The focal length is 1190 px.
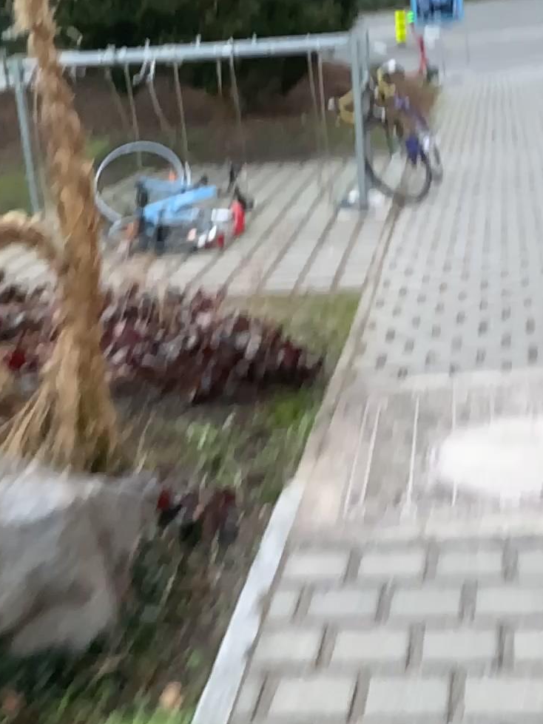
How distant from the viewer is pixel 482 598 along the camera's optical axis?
2.80 metres

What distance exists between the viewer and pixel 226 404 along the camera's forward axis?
4217 millimetres

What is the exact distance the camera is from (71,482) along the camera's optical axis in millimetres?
2659

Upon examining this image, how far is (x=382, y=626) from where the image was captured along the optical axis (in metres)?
2.71

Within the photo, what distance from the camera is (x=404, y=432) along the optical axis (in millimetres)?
3957

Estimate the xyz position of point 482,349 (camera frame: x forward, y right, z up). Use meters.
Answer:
(4.71, 0.84, 0.05)

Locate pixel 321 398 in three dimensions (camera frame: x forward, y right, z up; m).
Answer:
(4.32, 0.18, -0.13)

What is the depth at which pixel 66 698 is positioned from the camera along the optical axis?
2519 mm

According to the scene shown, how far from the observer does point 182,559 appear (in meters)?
2.99

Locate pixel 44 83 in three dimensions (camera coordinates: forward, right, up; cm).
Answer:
(333, -64, 78)

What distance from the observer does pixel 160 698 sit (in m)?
2.52

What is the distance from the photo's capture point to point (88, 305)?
11.5ft
